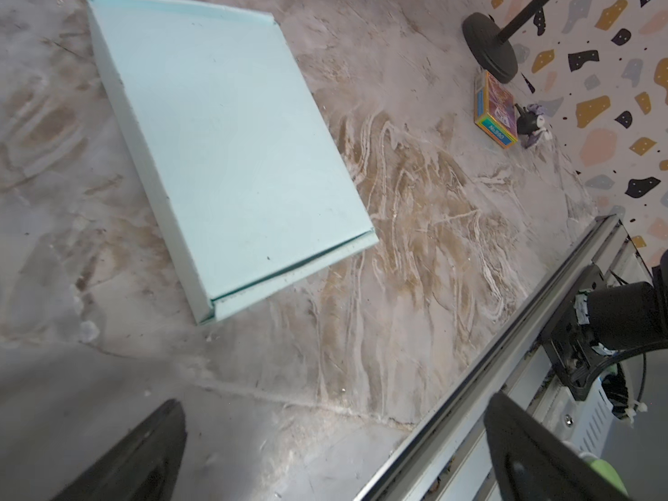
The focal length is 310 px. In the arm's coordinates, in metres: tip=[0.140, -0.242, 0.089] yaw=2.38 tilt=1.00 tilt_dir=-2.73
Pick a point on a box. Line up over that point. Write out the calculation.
Box: pixel (495, 103)
Where the gripper would land: (250, 409)
Gap right in the picture ~ 0.279 m
Gap up in the picture ~ 0.324 m
Picture right, in the arm's axes = (cos(yaw), sin(yaw)) = (cos(2.38), sin(2.38)) = (-0.724, 0.690)
Picture up, in the arm's axes = (-sin(yaw), cos(yaw)) = (-0.690, -0.724)
Move = gap right * picture right + gap up * picture up = 0.279 * (-0.724, 0.690) + 0.324 * (-0.690, -0.724) = (-0.426, -0.042) m
Target = tip + move = (0.140, -0.242) + (-0.426, -0.042) = (-0.286, -0.284) m
Distance to move = sqrt((-0.426)**2 + (-0.042)**2) = 0.428 m
Lined up before the move (within 0.02 m)? 0.428 >= 0.02, so no
